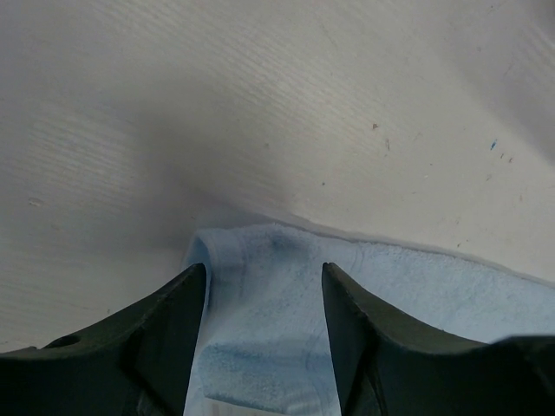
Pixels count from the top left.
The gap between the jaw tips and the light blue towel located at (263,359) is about eight centimetres.
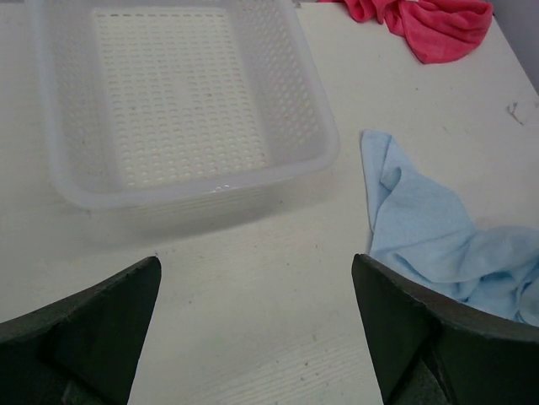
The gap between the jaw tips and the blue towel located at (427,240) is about thirty-eight centimetres.
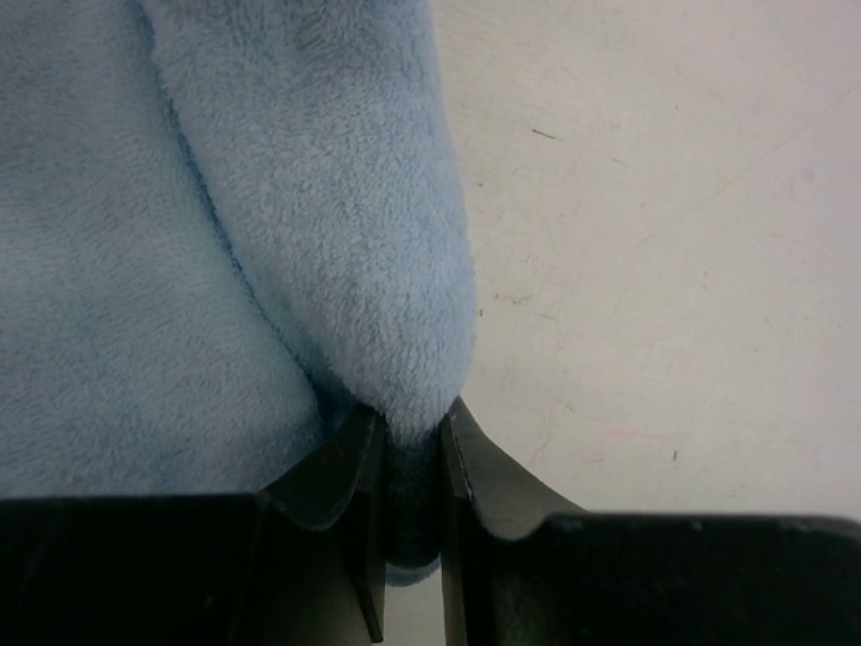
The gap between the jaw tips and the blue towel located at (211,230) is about seven centimetres.
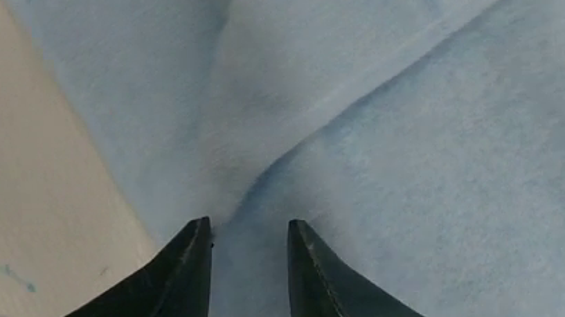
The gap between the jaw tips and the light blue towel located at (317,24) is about seven centimetres.
